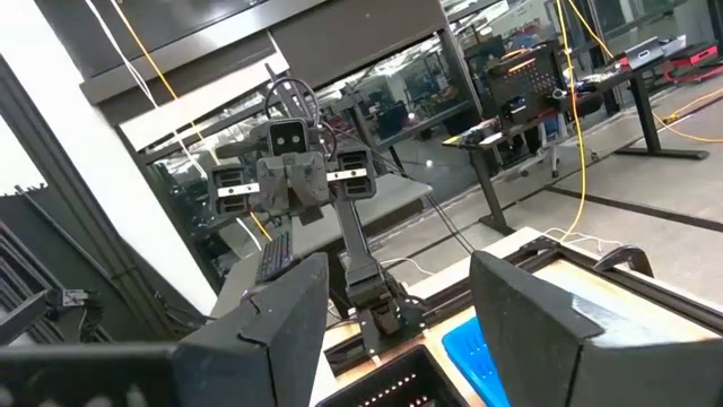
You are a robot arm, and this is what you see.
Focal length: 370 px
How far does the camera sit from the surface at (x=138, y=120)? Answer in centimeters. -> About 375.4 cm.
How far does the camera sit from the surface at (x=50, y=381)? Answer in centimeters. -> About 3.6 cm.
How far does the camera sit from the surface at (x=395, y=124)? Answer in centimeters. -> About 445.1 cm.
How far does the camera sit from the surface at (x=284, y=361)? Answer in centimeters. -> About 6.6 cm.
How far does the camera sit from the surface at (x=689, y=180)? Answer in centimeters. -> About 257.3 cm.
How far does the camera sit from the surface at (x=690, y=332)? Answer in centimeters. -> About 47.8 cm.
